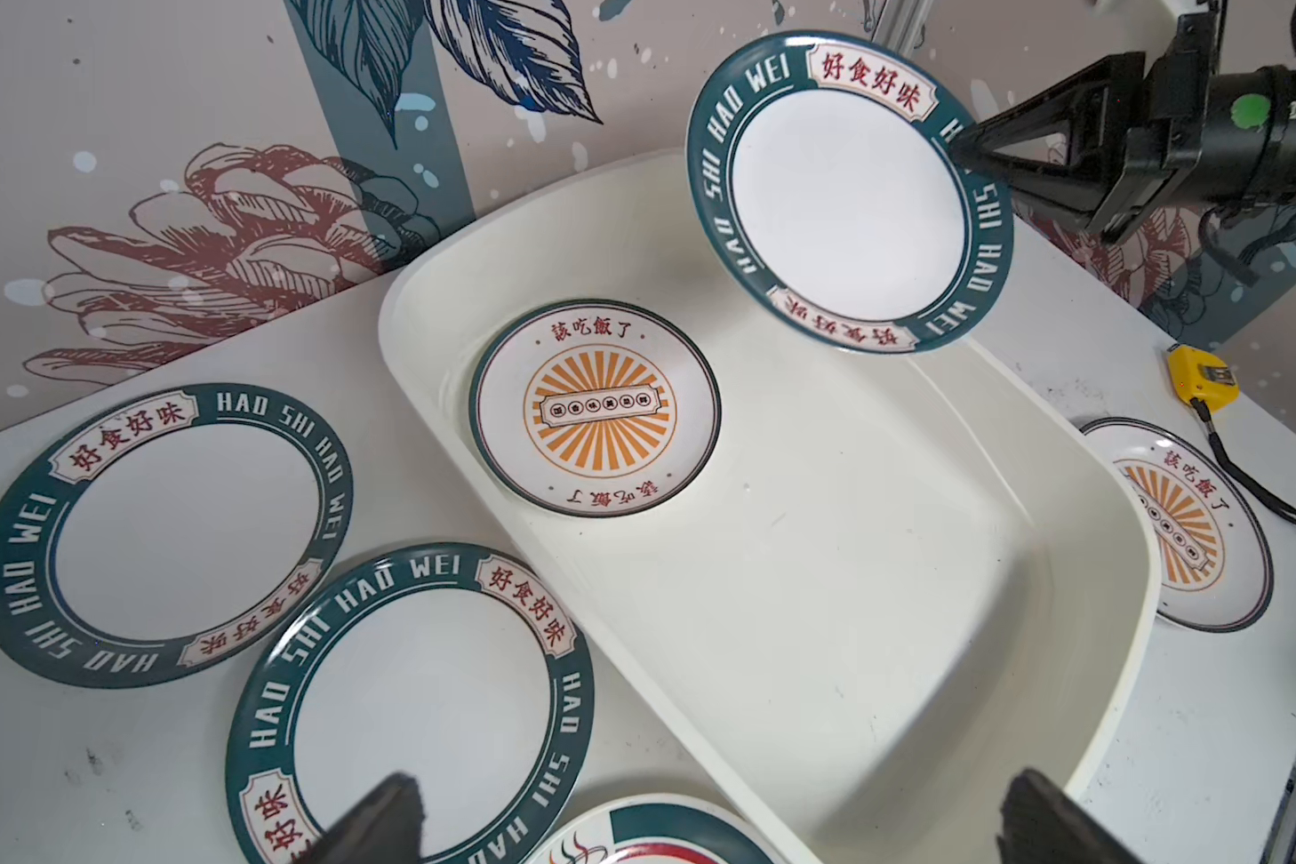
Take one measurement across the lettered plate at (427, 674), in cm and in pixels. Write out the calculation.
Actual size ≈ 17.9 cm
Edges: (250, 678), (578, 771)
Size in the image = sqrt((578 - 250)^2 + (771 - 678)^2) = 341 px
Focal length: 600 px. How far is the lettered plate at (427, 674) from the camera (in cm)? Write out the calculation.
Distance from the camera = focal length * actual size / size in the image = 600 * 17.9 / 341 = 31.5 cm
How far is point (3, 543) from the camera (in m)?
0.33
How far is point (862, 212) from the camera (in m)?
0.32
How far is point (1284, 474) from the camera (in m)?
0.56
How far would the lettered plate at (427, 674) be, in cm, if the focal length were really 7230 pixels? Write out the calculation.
Distance from the camera = focal length * actual size / size in the image = 7230 * 17.9 / 341 = 379.5 cm
